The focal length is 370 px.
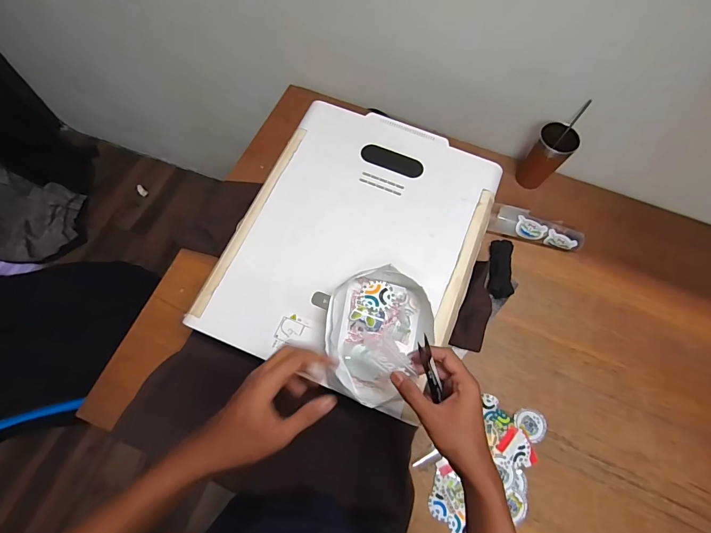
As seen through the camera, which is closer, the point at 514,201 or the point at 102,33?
the point at 514,201

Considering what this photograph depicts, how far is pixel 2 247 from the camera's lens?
1.557 meters

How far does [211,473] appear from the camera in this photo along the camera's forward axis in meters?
0.354

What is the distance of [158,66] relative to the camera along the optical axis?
1.696m

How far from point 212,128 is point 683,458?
1947 mm

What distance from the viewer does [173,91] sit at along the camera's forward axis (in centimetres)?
172.2

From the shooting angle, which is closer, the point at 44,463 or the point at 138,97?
the point at 44,463

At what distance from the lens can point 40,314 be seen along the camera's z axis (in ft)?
3.768

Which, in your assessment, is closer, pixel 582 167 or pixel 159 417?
pixel 159 417

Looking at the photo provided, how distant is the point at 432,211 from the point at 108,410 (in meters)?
0.726

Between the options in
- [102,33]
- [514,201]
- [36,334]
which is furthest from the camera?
[102,33]

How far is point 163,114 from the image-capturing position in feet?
5.790

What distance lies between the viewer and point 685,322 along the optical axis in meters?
0.791

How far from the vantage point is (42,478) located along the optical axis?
1.321 meters

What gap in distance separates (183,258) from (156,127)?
4.316 ft

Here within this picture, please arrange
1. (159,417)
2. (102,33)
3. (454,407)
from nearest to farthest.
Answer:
(454,407)
(159,417)
(102,33)

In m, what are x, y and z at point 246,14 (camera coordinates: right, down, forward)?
(-0.478, -1.101, 1.637)

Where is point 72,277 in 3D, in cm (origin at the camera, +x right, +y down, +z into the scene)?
(-91.5, 3.5, 121.0)

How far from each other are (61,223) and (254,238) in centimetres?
155.6

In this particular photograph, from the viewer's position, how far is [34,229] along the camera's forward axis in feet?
5.381

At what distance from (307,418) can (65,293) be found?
119.7 centimetres

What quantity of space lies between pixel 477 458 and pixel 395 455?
0.287m

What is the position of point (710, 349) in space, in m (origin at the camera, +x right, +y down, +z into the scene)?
(0.740, 0.173, 0.781)
